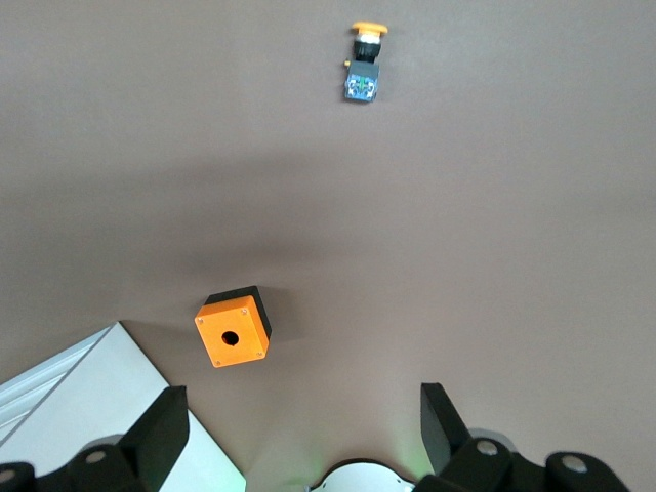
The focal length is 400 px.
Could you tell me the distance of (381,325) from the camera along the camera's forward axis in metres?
0.562

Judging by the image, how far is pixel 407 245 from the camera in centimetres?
52.1

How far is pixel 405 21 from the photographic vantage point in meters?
0.433

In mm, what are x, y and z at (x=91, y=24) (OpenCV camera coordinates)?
(-265, -249, 437)

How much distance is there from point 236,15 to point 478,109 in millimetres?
293

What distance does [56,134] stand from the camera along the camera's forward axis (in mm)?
478

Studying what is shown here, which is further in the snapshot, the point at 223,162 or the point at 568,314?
the point at 568,314

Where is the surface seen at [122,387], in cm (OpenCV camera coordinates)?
(-26.9, 18.2, 50.8)

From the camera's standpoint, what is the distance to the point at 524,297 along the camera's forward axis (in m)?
0.545

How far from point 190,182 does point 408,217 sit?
27.9 centimetres

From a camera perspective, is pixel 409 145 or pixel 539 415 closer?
pixel 409 145

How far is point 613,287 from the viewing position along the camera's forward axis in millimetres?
537

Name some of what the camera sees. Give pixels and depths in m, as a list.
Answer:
- button (361, 64): 0.425 m
- cube (234, 326): 0.497 m

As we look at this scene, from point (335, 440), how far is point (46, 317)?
471 millimetres

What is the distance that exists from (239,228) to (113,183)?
0.167 meters

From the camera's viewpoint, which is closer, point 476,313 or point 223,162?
point 223,162

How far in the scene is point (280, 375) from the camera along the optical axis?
0.593 metres

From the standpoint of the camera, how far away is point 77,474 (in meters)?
0.097
